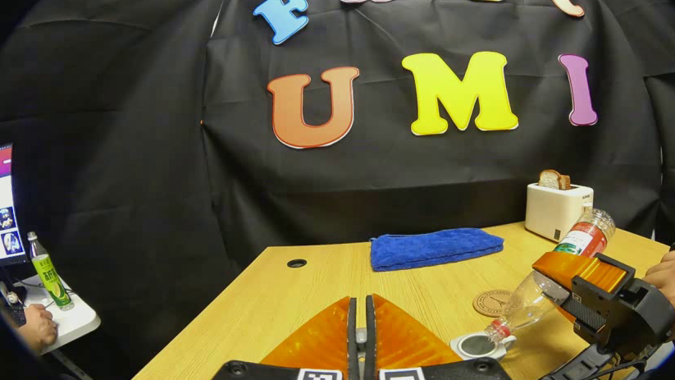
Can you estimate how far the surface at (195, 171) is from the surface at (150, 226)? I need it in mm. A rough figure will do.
262 millimeters.

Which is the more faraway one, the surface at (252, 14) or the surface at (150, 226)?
The surface at (252, 14).

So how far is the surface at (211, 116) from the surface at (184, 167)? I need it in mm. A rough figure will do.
221 millimeters.

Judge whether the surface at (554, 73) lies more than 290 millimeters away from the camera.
Yes.

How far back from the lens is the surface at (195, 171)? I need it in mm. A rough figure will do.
782 millimeters.

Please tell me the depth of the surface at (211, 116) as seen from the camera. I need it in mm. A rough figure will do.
811 millimeters.

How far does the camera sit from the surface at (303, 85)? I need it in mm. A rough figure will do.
796 millimeters.

